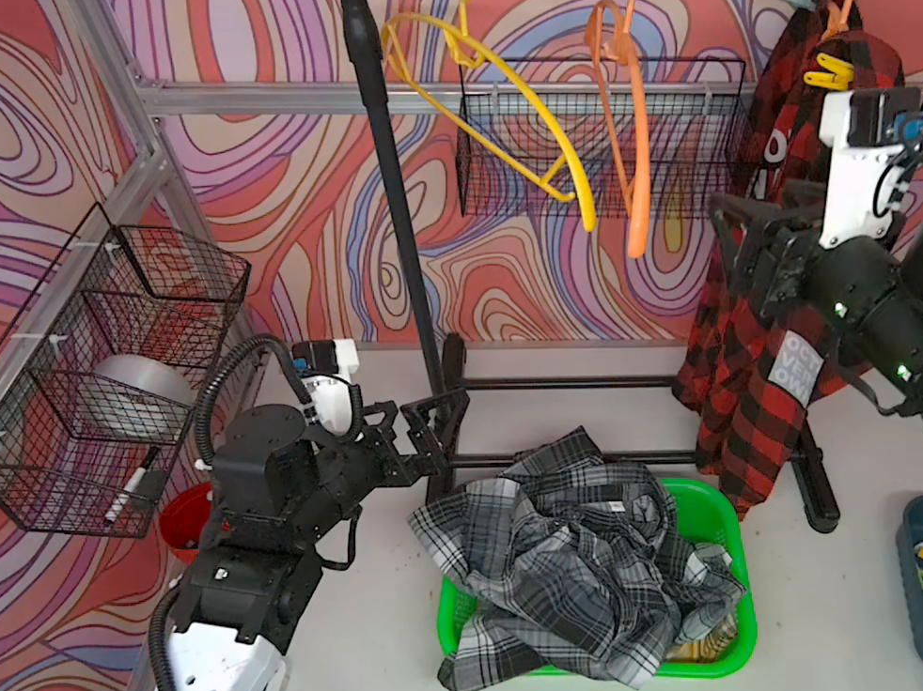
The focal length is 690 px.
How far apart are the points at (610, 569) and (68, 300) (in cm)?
67.2
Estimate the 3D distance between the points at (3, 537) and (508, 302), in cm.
76.8
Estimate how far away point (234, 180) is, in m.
1.007
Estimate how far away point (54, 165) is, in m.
0.776
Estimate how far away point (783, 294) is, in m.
0.463
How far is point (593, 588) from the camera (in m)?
0.757
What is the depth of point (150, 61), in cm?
88.0
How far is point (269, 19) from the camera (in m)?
0.851
